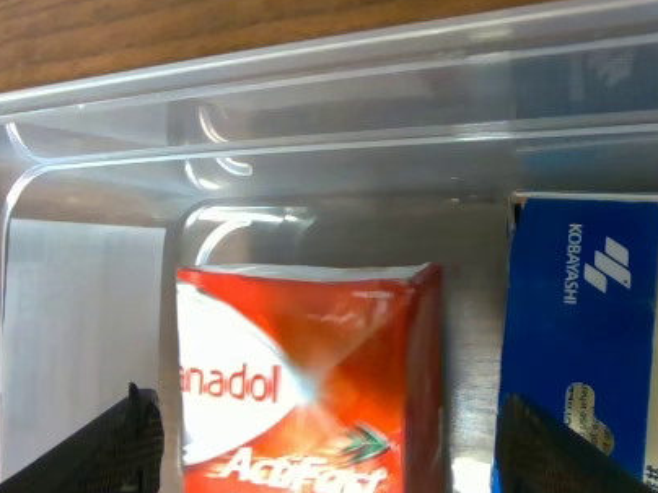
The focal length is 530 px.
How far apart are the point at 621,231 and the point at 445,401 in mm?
70

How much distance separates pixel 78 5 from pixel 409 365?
0.664ft

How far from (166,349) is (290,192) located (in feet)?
0.237

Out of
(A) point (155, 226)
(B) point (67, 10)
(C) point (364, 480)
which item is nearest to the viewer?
(C) point (364, 480)

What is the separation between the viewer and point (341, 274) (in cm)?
13.2

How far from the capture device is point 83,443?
2.82 inches

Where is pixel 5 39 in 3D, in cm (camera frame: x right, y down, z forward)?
(-14.8, -9.4, 23.8)

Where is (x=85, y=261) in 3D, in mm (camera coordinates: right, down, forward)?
(-73, 4, 158)

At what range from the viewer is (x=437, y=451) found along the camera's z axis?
142mm

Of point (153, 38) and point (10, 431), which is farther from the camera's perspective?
point (153, 38)

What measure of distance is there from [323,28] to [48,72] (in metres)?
0.131

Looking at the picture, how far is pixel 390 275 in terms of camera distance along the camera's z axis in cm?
12.7

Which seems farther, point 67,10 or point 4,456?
point 67,10

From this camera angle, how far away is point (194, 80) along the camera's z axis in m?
0.074

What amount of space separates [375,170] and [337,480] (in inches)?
3.40

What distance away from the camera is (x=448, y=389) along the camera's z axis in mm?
150

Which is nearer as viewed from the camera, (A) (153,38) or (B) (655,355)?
(B) (655,355)

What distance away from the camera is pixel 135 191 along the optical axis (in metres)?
0.174

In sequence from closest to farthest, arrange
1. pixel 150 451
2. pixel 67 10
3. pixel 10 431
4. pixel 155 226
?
pixel 150 451 → pixel 10 431 → pixel 155 226 → pixel 67 10

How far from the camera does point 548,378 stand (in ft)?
0.365

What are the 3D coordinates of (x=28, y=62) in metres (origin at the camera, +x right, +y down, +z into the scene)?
(-0.133, -0.081, 0.231)

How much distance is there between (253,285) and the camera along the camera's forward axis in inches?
5.16

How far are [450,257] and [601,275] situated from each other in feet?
0.159
